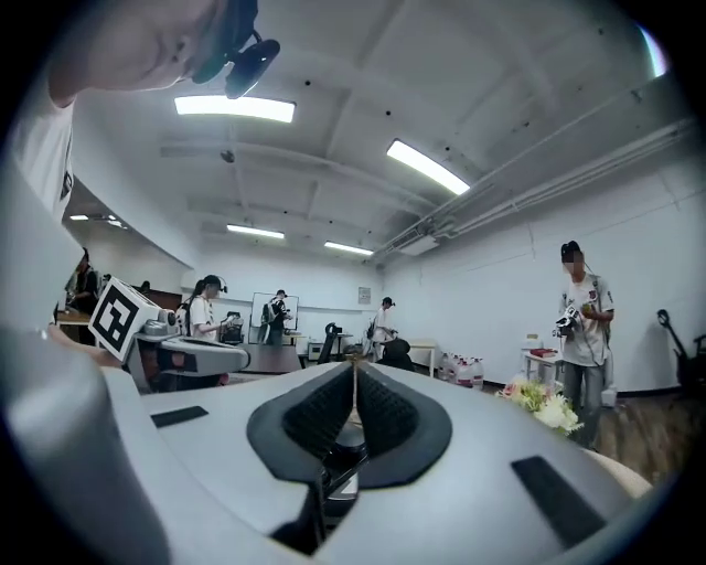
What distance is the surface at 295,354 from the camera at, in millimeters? 1793 millimeters.
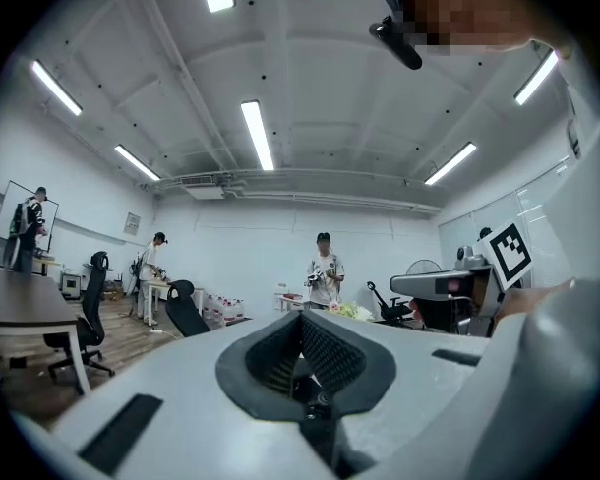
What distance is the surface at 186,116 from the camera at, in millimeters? 1570 millimeters.
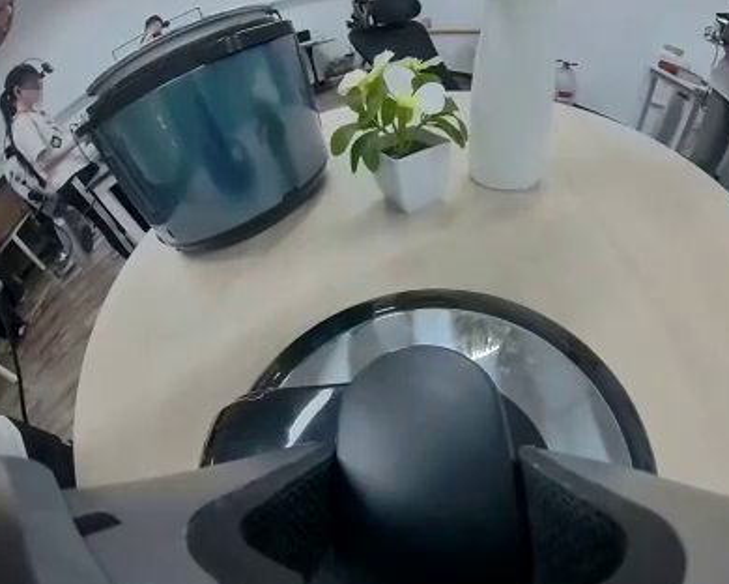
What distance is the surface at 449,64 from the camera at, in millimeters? 3412 millimeters.
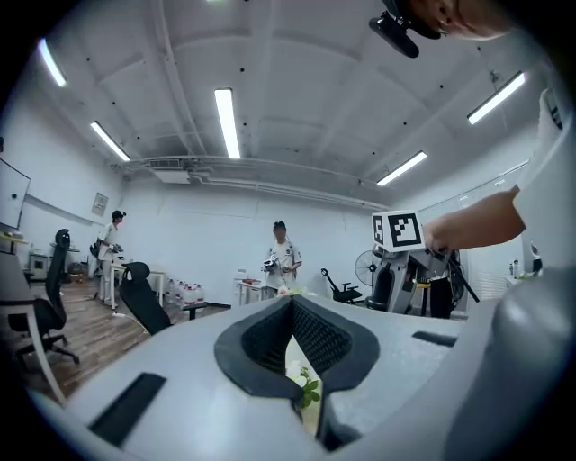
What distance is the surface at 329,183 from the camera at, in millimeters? 3835 millimeters.
